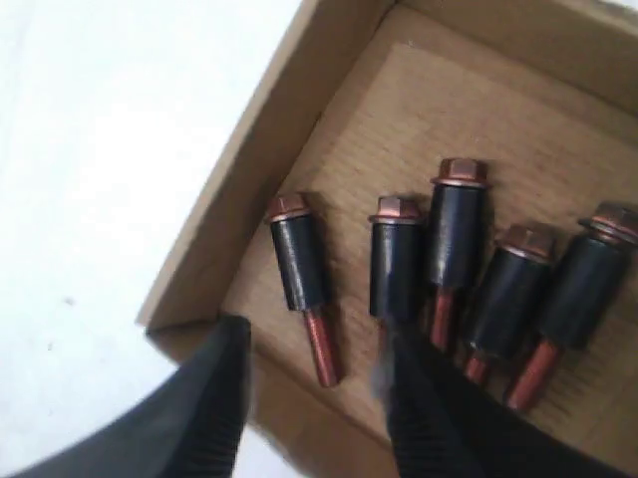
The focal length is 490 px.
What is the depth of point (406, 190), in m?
0.191
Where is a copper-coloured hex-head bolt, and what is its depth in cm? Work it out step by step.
Position in the image: (457, 171)
Edges: (439, 170), (486, 173)
Apparent size = √((486 - 439)² + (173 - 170)²) = 47 px
Real size ≈ 1.7 cm
Depth = focal length × real size / apparent size = 490 × 1.7 / 47 = 17.7 cm
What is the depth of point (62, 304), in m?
0.240
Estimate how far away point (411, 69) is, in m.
0.191
